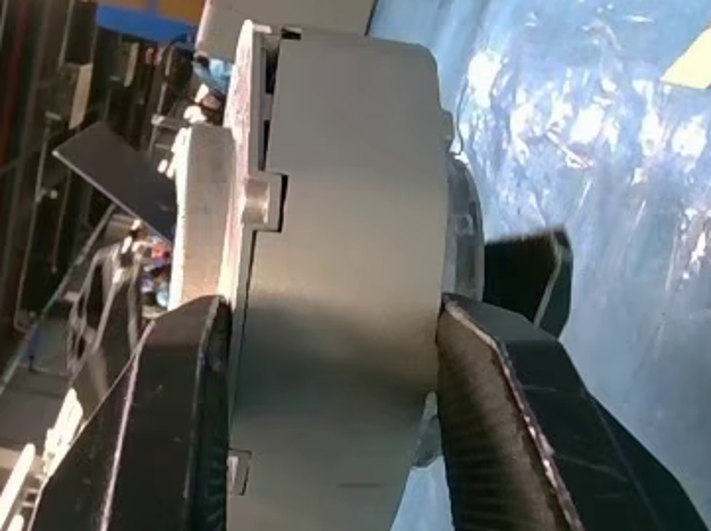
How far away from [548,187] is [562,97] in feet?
0.126

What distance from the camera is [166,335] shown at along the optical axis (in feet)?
0.270

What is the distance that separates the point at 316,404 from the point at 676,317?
0.508 ft

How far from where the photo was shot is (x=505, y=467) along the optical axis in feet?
0.243

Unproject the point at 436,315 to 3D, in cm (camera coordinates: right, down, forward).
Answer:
(0.9, 0.6, 9.6)

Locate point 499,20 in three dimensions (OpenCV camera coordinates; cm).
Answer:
(7.4, -12.9, 42.0)

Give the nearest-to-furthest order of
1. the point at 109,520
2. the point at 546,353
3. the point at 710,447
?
1. the point at 109,520
2. the point at 546,353
3. the point at 710,447

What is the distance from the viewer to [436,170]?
0.327 feet

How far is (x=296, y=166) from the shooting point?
9.5 centimetres

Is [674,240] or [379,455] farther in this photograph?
[674,240]

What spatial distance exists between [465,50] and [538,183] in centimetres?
16.8

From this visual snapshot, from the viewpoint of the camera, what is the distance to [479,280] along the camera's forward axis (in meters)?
0.112

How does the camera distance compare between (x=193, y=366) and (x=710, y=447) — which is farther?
(x=710, y=447)

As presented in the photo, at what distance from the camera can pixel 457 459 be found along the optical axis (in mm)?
89

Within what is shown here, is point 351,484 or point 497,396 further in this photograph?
point 351,484

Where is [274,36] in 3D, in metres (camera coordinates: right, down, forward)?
(-0.011, -0.032, 0.107)

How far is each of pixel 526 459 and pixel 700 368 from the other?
156 mm

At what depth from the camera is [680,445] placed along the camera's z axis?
0.209 metres

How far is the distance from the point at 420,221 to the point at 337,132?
1.5 cm

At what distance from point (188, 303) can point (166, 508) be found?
0.034 metres

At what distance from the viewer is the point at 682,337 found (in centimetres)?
21.9

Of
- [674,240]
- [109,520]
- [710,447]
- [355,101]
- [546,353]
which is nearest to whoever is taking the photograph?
[109,520]

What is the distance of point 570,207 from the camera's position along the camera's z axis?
0.295 metres
